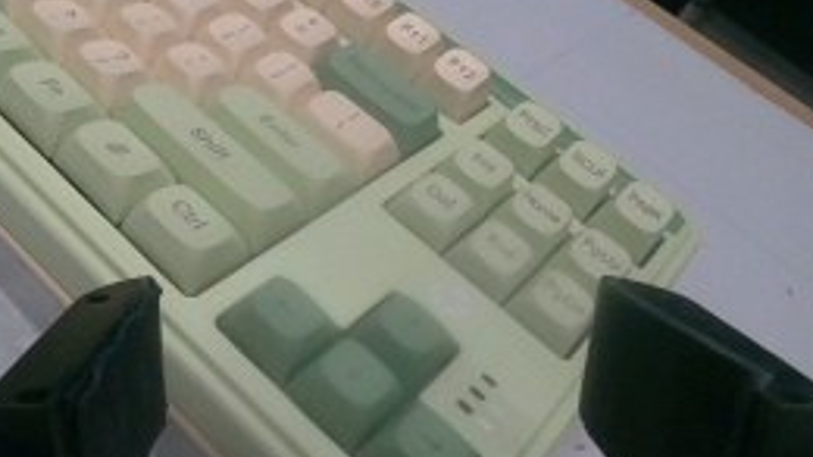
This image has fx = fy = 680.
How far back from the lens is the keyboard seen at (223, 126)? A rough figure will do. 17cm from the camera.
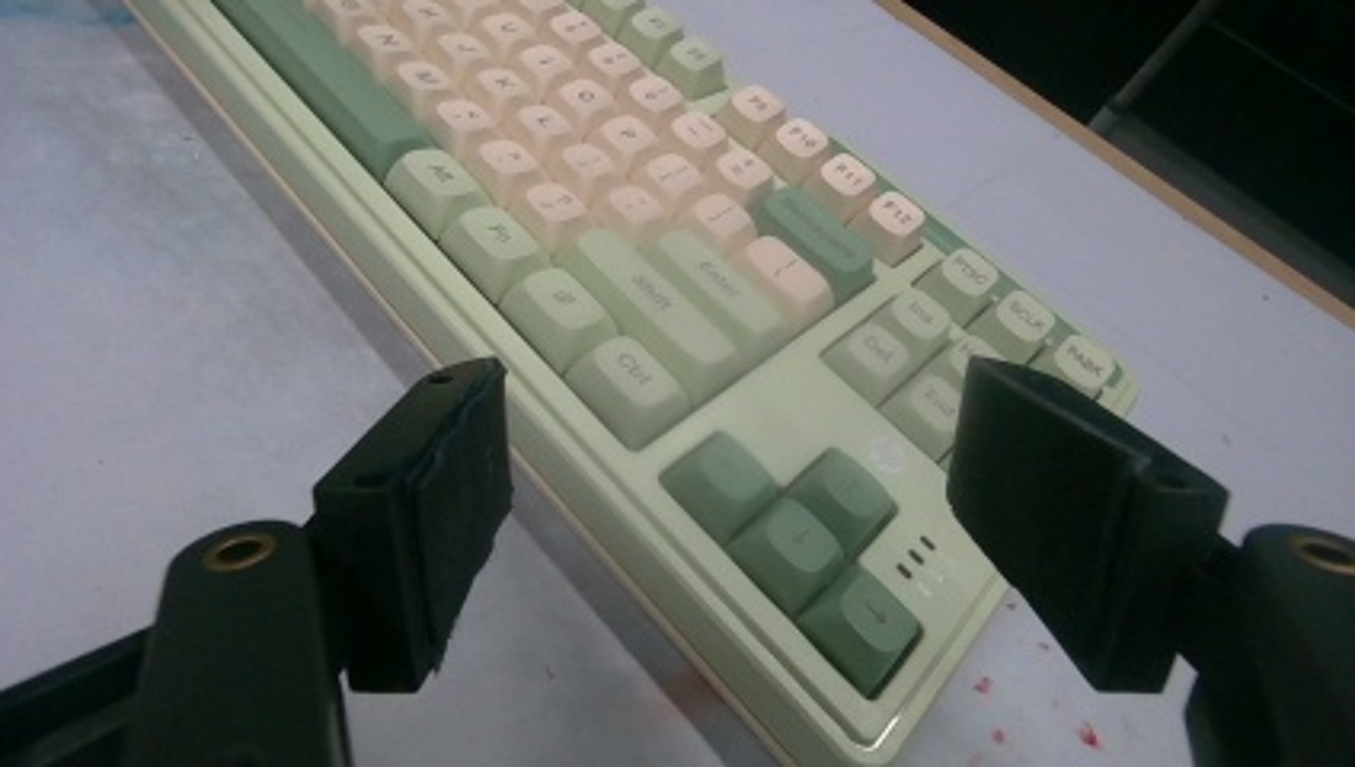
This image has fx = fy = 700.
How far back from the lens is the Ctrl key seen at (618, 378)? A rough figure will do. 15cm from the camera.
